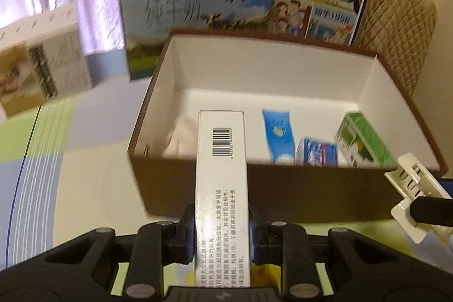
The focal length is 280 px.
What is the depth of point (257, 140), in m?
0.40
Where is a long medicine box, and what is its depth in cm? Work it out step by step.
Location: (221, 175)
Opposite edges: (195, 199), (248, 199)
Apparent span = 248 - 195 = 53 px
Actual span ≈ 2.6 cm
Distance from the camera = focal length × actual span / apparent span = 280 × 2.6 / 53 = 13.7 cm
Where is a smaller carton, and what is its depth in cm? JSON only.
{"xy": [39, 73], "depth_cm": 38.5}
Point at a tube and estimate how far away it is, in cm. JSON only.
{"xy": [278, 135], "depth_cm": 40.3}
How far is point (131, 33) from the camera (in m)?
0.41
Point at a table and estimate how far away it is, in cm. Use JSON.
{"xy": [54, 167], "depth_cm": 34.9}
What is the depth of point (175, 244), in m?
0.10
